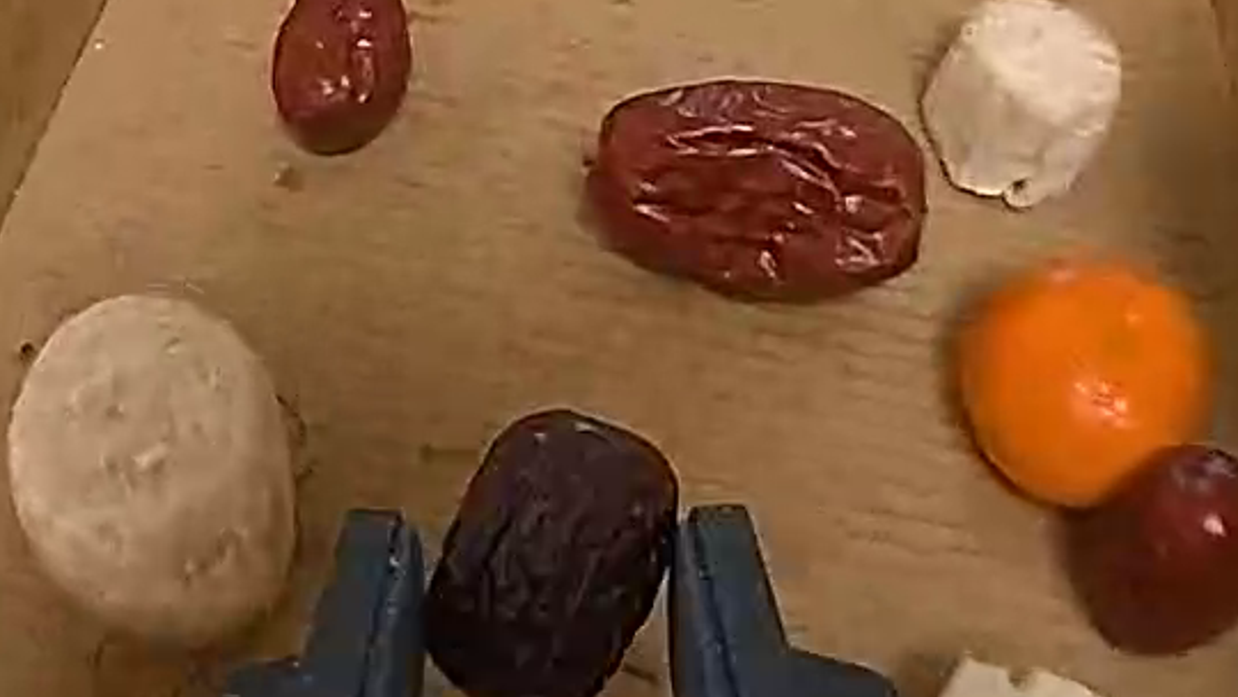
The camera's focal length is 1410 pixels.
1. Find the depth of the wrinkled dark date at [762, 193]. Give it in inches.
7.1 inches.
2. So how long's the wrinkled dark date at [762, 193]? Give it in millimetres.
44 millimetres.
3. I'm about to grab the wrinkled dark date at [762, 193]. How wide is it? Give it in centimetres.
2.8 centimetres.
